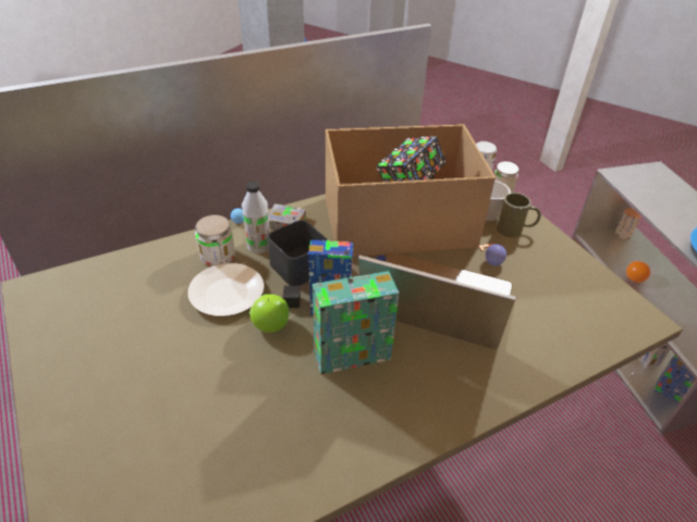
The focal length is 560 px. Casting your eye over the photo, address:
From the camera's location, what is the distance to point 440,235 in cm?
142.8

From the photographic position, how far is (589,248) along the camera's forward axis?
2245mm

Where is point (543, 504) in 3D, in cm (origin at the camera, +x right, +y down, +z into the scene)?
(63.1, 78.6, 178.5)

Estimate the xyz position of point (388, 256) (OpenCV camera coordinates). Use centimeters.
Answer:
(10.1, -1.3, 142.1)

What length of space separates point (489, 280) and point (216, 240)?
0.67 meters

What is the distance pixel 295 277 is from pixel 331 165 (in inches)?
11.54

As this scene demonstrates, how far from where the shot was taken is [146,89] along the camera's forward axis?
59.84 inches

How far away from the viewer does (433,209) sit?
4.487 feet

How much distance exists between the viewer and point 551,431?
1982mm

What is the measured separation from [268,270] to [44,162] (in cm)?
68.1

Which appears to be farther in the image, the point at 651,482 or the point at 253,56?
the point at 651,482

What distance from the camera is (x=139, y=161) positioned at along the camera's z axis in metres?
1.64

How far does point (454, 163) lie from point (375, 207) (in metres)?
0.38

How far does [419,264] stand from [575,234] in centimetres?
120.0

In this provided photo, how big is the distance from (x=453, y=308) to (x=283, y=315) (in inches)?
14.18

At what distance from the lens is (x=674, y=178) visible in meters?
2.08

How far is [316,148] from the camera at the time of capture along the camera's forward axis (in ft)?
6.23

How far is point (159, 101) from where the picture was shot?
1556 millimetres

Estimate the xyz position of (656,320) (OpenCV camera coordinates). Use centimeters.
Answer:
(72.6, 14.0, 129.5)
